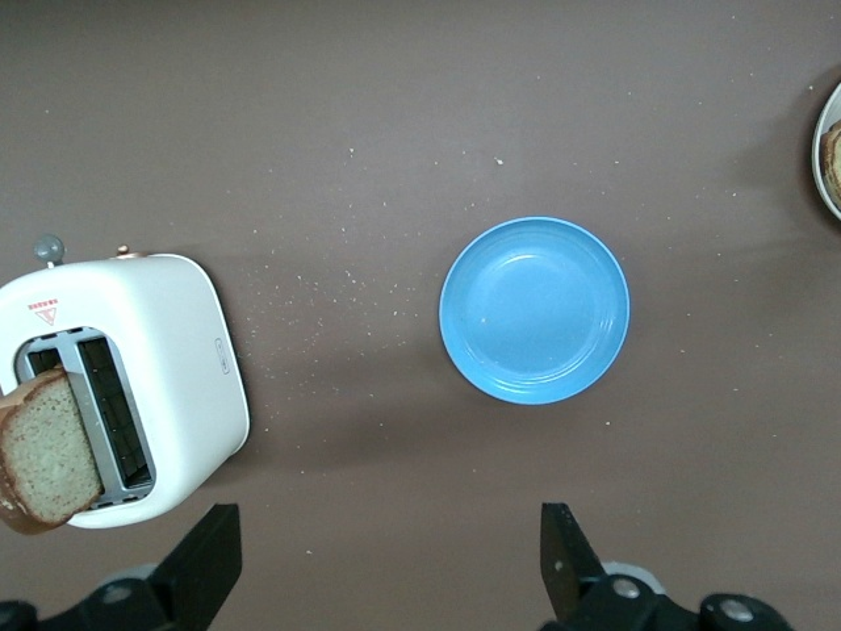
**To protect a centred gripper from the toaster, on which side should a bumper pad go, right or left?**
Left

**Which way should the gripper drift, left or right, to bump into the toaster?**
Left

